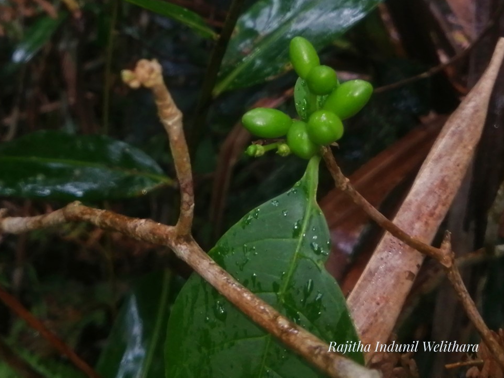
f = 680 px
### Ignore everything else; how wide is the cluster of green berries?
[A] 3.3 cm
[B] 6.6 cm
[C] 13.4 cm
A

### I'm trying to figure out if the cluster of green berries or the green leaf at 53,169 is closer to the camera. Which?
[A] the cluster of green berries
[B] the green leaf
A

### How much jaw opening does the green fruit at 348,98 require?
0.8 cm.

